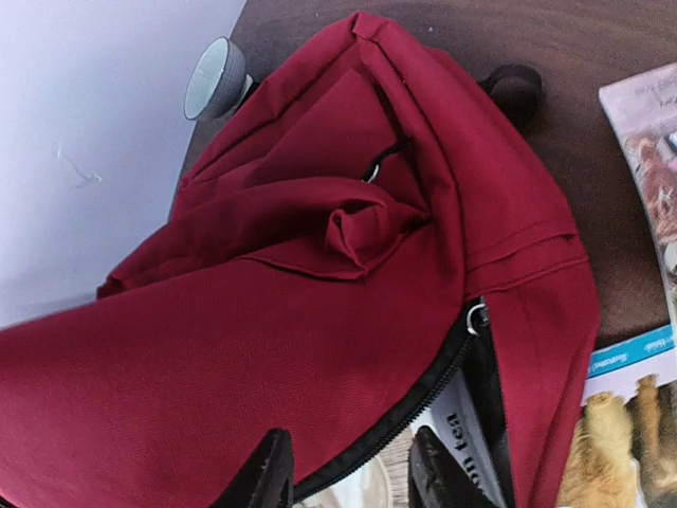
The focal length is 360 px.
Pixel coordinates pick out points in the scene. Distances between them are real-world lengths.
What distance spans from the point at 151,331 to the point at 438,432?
0.14 metres

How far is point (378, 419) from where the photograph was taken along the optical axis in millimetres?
120

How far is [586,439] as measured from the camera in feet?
0.46

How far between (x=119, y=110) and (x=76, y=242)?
242 mm

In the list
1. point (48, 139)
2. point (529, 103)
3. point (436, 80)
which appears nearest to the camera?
point (436, 80)

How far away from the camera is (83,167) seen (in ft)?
1.56

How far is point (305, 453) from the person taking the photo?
0.11 meters

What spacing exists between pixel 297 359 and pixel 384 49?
175 mm

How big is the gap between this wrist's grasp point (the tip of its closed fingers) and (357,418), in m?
0.03

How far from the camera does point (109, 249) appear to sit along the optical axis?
561 mm

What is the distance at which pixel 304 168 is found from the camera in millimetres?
217

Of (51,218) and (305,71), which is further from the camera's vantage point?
(51,218)

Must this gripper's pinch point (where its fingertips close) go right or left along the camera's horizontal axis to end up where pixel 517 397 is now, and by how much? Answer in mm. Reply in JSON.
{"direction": "right", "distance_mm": 65}

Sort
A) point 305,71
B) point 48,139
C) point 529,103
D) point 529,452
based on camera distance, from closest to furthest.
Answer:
1. point 529,452
2. point 529,103
3. point 305,71
4. point 48,139

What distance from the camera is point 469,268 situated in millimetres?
141

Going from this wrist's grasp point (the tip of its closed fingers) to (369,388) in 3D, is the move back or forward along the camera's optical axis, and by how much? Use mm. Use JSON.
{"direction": "forward", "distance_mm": 27}

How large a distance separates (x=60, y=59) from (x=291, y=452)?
2.034ft

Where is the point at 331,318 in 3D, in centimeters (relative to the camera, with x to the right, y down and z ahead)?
(-0.4, 2.4, 12.7)

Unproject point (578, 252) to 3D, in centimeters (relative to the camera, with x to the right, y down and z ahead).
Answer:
(9.5, 0.0, 12.5)

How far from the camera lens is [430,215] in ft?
0.53

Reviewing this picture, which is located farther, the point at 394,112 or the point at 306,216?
the point at 394,112

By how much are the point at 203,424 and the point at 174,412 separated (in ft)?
0.04

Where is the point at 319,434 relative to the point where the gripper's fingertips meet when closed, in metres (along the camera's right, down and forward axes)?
(-0.010, 0.009, 0.021)

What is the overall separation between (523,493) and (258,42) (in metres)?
0.53

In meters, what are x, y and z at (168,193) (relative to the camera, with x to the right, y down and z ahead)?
(-0.320, -0.107, 0.598)

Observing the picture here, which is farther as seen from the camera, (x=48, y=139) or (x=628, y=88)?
(x=48, y=139)

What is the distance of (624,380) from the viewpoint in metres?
0.13
